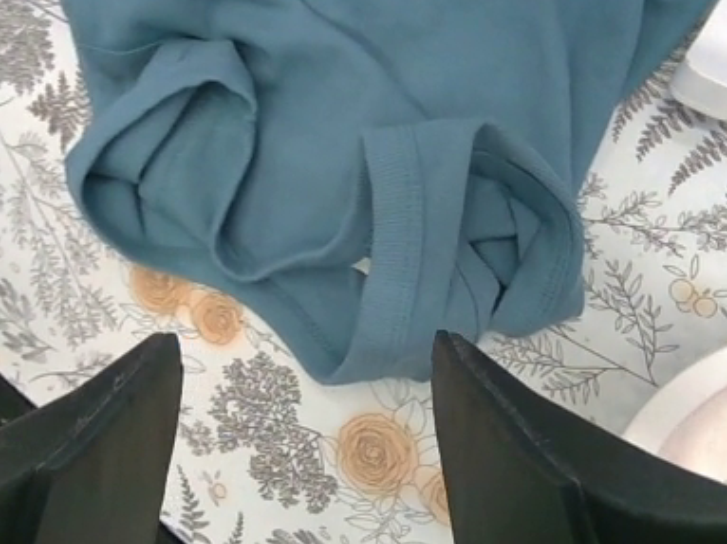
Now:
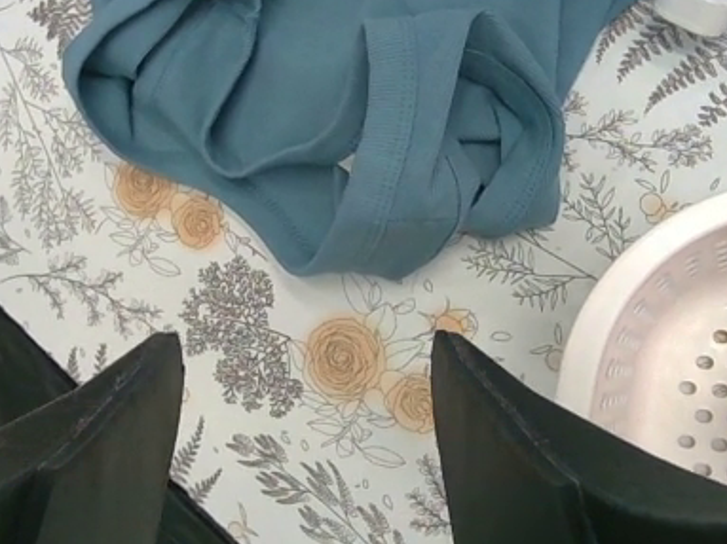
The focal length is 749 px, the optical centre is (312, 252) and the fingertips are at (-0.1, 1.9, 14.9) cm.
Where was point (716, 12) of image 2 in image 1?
out of view
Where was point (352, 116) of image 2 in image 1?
[361, 223]
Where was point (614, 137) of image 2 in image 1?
[637, 221]
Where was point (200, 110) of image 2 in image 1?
[208, 211]
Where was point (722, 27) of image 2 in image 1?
out of view
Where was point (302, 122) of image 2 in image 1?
[312, 224]
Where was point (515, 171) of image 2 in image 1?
[535, 273]
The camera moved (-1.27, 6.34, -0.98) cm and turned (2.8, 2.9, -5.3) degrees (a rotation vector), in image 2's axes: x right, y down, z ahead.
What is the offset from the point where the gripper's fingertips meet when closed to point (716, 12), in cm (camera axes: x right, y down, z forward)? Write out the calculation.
In image 1: out of view, so can't triangulate
Estimated depth ~ 28.4 cm
Right of the camera ~ 15.5 cm
Down from the camera ~ -9.3 cm
From the fingertips = (right, down, depth) - fingertips = (15.5, -9.3, 28.4) - (-0.1, 1.9, 14.9) = (15.6, -11.2, 13.5) cm
Between the fingers? no
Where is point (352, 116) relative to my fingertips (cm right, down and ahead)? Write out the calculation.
In image 1: (361, 223)
Lens distortion: small
Corrected for the turn = (361, 223) rotated by (-2.8, -2.9, 5.3) degrees = (324, 262)
Shift in y = 262 - 116 = 146 px
Pixels from centre = 262 - 252 = 10 px
Depth = (focal length * move down - pixels from centre * move ahead) / shift = (749 * 6.34 - 10 * (-0.98)) / 146 = (4748.66 - (-9.8)) / 146 = 4758.46 / 146 = 32.6 cm
Right of the camera = (x - centre x) * depth / focal length = (352 - 312) * 32.6 / 749 = 1.7 cm
Down from the camera = (y - centre y) * depth / focal length = (116 - 252) * 32.6 / 749 = -5.9 cm
From the fingertips = (right, down, depth) - fingertips = (1.7, -5.9, 32.6) - (-0.1, 1.9, 14.9) = (1.8, -7.8, 17.7) cm
Between the fingers? no
